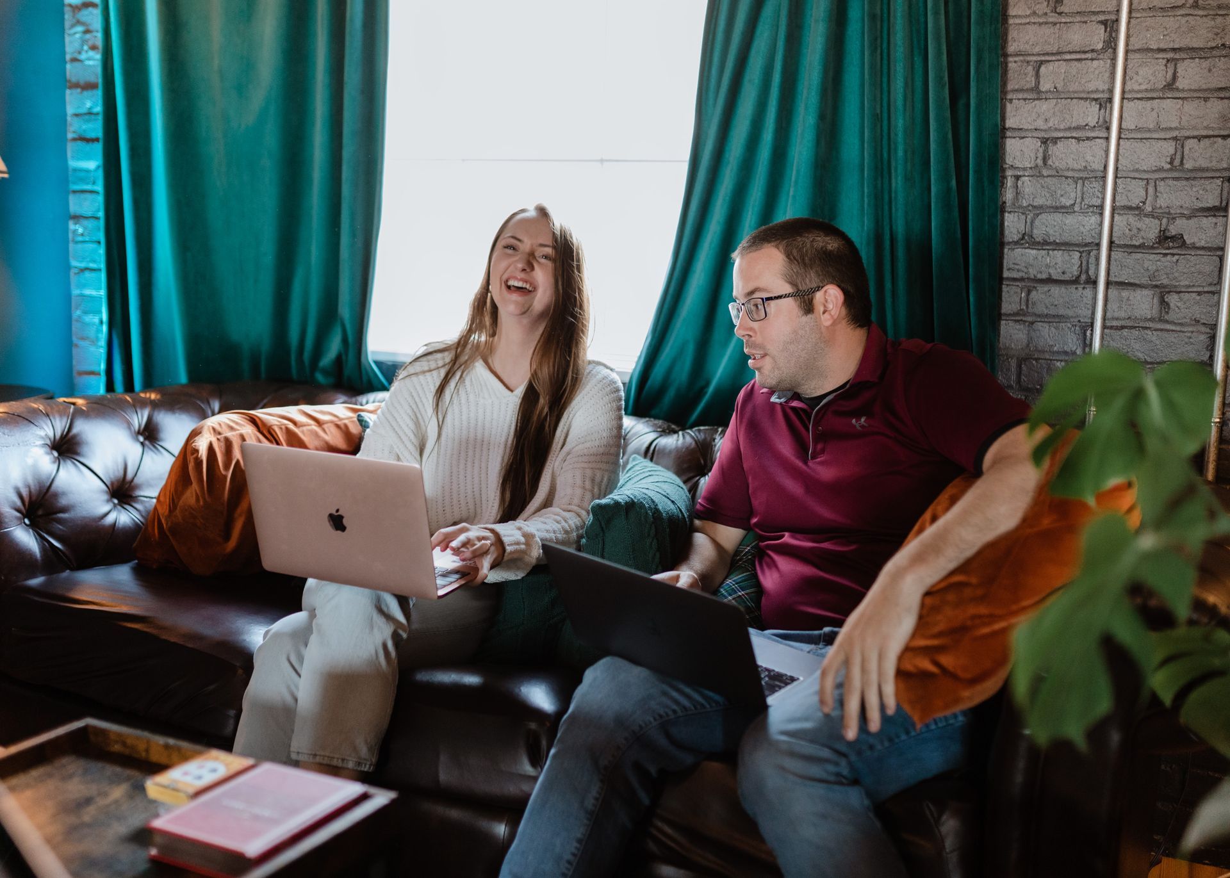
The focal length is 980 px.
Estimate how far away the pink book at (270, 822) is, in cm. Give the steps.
Edge pixels: (150, 854), (366, 791)
Real size ≈ 25.4 cm
Apparent size = √((366 - 150)² + (854 - 791)²) = 225 px
Distance = focal length × real size / apparent size = 980 × 25.4 / 225 = 110.6 cm
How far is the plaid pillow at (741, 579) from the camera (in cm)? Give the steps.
Edge pixels: (751, 530), (750, 626)
Real size ≈ 17.3 cm
Apparent size = √((751 - 750)² + (626 - 530)²) = 96 px
Distance = focal length × real size / apparent size = 980 × 17.3 / 96 = 176.6 cm
